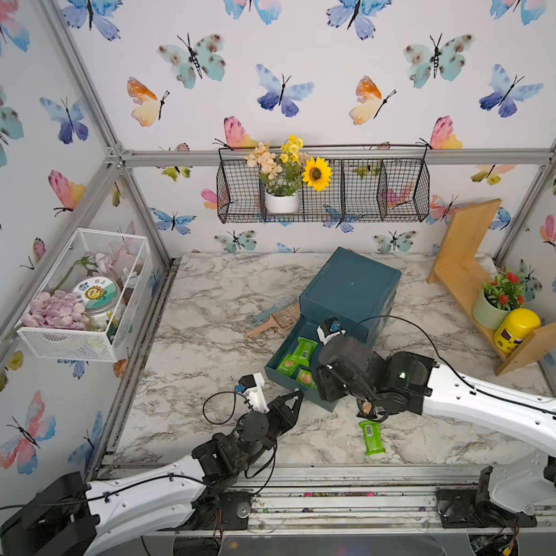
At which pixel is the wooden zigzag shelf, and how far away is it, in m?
(459, 277), 1.080 m
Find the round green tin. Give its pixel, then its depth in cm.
(99, 294), 66.5 cm
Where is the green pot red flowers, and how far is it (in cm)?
(498, 296), 87.9 cm
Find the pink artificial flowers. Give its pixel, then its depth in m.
(58, 309), 0.606 m
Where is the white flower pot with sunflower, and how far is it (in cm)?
(283, 175), 88.1 cm
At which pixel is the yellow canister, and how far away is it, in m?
(515, 326), 0.854 m
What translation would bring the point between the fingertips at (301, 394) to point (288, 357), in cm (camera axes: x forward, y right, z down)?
6.7, -3.4, -7.4
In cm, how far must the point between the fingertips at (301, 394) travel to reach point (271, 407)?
10.9
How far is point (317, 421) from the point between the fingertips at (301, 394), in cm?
11.6
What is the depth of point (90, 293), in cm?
66.5
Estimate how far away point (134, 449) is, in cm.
84.1
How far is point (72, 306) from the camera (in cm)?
62.6
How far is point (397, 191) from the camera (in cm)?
101.3
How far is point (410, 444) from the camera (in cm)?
84.1
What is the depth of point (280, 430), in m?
0.716
